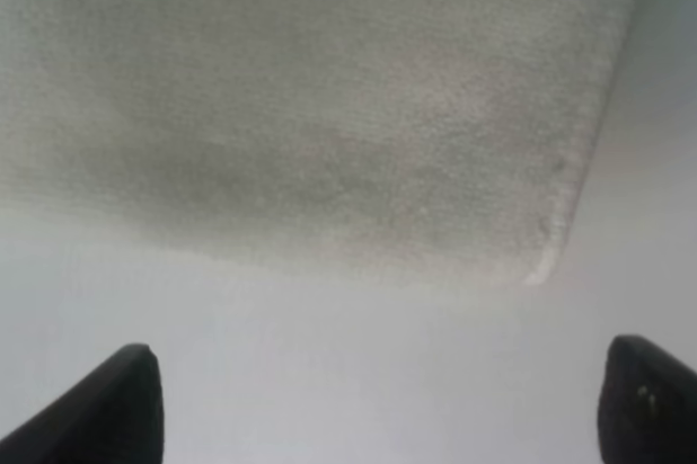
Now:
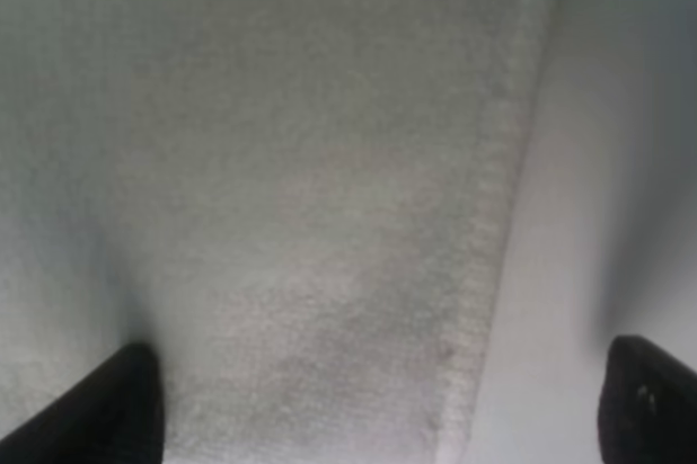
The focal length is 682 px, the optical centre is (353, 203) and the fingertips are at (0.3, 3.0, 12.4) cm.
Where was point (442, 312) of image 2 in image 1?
[559, 131]
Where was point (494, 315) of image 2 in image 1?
[599, 137]
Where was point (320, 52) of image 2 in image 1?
out of view
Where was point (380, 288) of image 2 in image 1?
[508, 111]
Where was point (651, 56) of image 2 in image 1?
out of view
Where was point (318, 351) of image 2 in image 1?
[450, 163]
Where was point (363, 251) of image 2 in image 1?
[497, 78]
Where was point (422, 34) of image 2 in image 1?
out of view
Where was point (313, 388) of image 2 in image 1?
[446, 194]
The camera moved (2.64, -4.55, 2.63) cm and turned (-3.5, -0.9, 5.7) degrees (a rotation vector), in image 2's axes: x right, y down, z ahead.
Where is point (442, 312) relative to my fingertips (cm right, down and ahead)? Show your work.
Same point in image 1: (559, 131)
Lens distortion: small
With the camera's turn undone = (559, 131) rotated by (3.5, 0.9, -5.7) degrees = (562, 67)
Shift in y = 67 - 312 = -245 px
Pixels from centre = 67 - 203 = -136 px
Depth = (focal length × move down - pixels from centre × move ahead) / shift = (682 × (-4.55) - (-136) × 2.63) / (-245) = (-3103.1 - (-357.68)) / (-245) = -2745.42 / (-245) = 11.2 cm
Right of the camera = (x - centre x) × depth / focal length = (442 - 353) × 11.2 / 682 = 1.5 cm
Down from the camera = (y - centre y) × depth / focal length = (312 - 203) × 11.2 / 682 = 1.8 cm
From the fingertips = (right, down, depth) - fingertips = (1.5, 1.8, 11.2) - (0.3, 3.0, 12.4) = (1.2, -1.2, -1.2) cm
Would the fingertips close on that exact spot? maybe
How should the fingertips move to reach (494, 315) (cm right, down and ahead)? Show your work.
Same point in image 1: (599, 137)
Lens distortion: small
With the camera's turn undone = (599, 137) rotated by (3.5, 0.9, -5.7) degrees = (603, 69)
Shift in y = 69 - 315 = -246 px
Pixels from centre = 69 - 203 = -134 px
Depth = (focal length × move down - pixels from centre × move ahead) / shift = (682 × (-4.55) - (-134) × 2.63) / (-246) = (-3103.1 - (-352.42)) / (-246) = -2750.68 / (-246) = 11.2 cm
Right of the camera = (x - centre x) × depth / focal length = (494 - 353) × 11.2 / 682 = 2.3 cm
Down from the camera = (y - centre y) × depth / focal length = (315 - 203) × 11.2 / 682 = 1.8 cm
From the fingertips = (right, down, depth) - fingertips = (2.3, 1.8, 11.2) - (0.3, 3.0, 12.4) = (2.0, -1.2, -1.2) cm
Would the fingertips close on that exact spot? maybe
